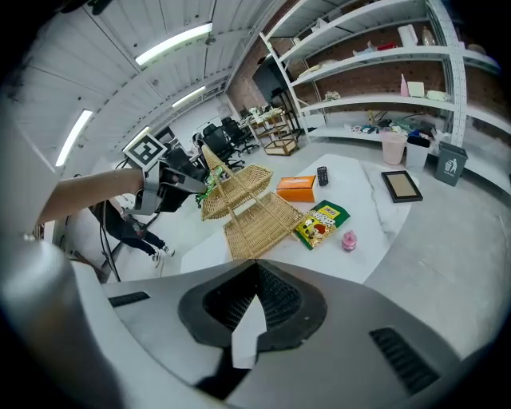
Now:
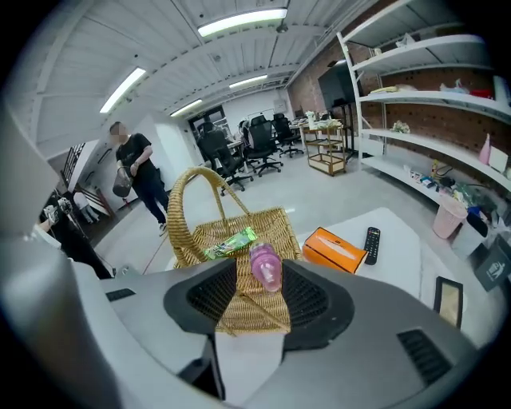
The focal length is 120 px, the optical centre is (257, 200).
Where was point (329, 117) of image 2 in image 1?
[271, 108]
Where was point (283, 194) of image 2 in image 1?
hidden
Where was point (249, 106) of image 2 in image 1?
[195, 119]
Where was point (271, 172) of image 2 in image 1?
[237, 172]
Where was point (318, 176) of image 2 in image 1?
[278, 159]
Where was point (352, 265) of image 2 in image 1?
[307, 184]
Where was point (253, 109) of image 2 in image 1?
[200, 121]
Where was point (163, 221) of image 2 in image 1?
[153, 252]
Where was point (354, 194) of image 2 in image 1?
[311, 162]
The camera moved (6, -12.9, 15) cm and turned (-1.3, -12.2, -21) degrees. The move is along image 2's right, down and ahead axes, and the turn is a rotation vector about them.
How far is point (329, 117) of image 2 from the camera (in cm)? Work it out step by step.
Match in image 1: (271, 108)
Lens distortion: too large to triangulate
Depth by eye ≈ 213.9 cm
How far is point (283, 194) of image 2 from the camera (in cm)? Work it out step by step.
Match in image 1: hidden, so can't triangulate
Depth by eye ≈ 158.0 cm
